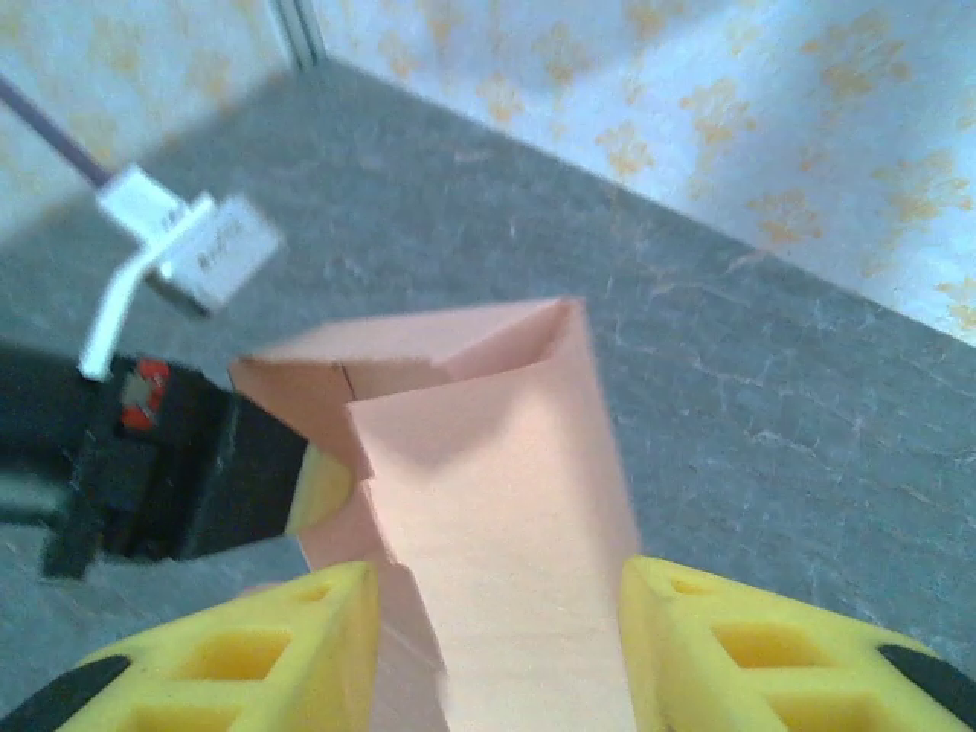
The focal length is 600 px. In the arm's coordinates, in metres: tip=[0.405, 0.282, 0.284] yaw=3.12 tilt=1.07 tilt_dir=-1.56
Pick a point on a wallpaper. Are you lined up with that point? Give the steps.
Wallpaper: at (801, 125)
Where the gripper would land, going straight down: (527, 722)
Gap right in the picture ~ 0.198 m
Gap up in the picture ~ 0.335 m
Picture right, in the arm's axes = (cos(yaw), sin(yaw)) = (cos(3.12), sin(3.12)) = (-1.000, 0.022)
Picture up, in the arm's axes = (-sin(yaw), cos(yaw)) = (-0.022, -1.000)
Move = gap right * picture right + gap up * picture up = 0.198 * (-1.000, 0.022) + 0.335 * (-0.022, -1.000) = (-0.205, -0.331) m
Goal = tip + move = (0.405, 0.282) + (-0.205, -0.331) = (0.200, -0.049) m
Length of the move = sqrt((-0.205)**2 + (-0.331)**2) = 0.389 m
Lined up (within 0.02 m)? 0.389 >= 0.02, so no
